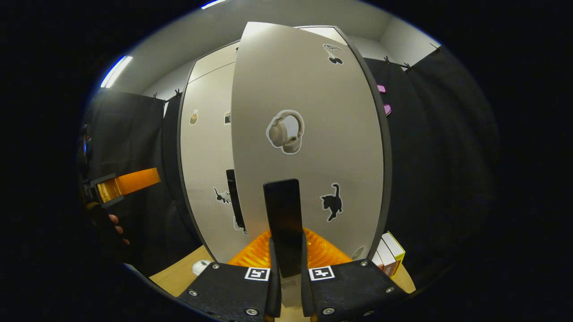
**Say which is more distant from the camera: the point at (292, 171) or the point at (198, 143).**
point at (198, 143)

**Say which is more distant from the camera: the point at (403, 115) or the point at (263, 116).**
point at (403, 115)

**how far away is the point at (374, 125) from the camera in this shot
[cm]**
13.4

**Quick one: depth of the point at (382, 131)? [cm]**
13.5

